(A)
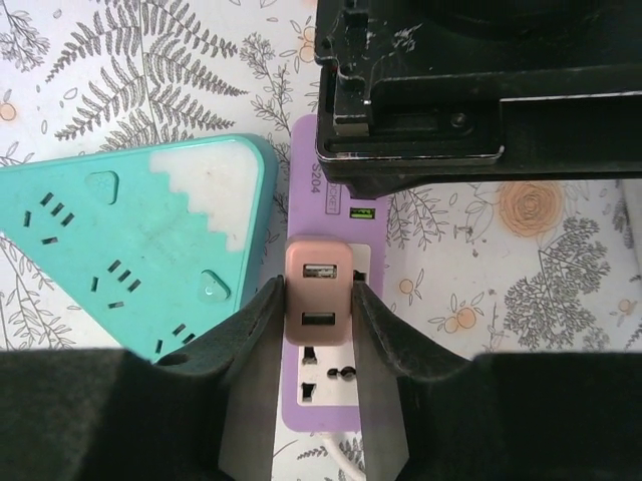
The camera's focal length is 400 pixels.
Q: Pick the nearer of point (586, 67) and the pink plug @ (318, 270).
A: Point (586, 67) is nearer.
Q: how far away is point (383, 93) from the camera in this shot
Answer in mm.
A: Looks like 98 mm.
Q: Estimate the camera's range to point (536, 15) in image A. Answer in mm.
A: It's 83 mm away.
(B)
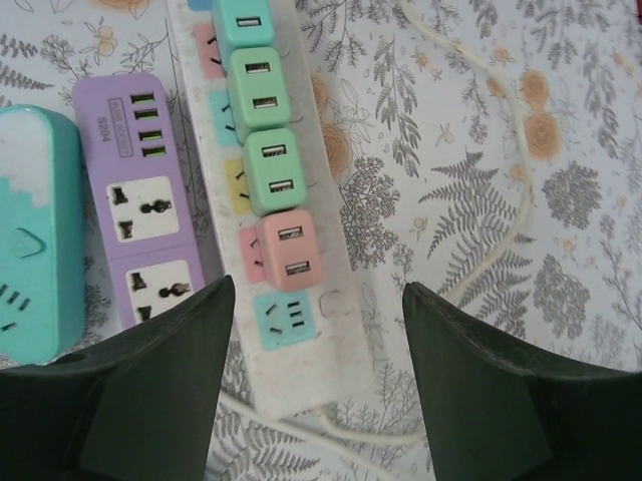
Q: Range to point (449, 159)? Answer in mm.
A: I'd say 311 mm.
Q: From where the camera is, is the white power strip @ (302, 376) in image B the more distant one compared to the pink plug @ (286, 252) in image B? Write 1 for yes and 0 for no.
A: 1
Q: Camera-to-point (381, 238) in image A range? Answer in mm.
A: 185 mm, roughly.
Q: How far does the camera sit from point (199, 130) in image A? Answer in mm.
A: I'd say 213 mm.
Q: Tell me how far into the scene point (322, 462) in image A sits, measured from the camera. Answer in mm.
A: About 235 mm.
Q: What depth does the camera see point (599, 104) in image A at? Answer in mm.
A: 104 mm, roughly.
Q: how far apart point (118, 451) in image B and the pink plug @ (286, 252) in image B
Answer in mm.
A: About 133 mm.
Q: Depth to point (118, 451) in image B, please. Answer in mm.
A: It's about 69 mm away.
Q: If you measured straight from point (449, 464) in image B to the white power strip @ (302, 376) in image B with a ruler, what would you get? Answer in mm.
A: It's about 156 mm.
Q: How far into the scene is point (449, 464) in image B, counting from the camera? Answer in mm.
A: Depth: 96 mm.
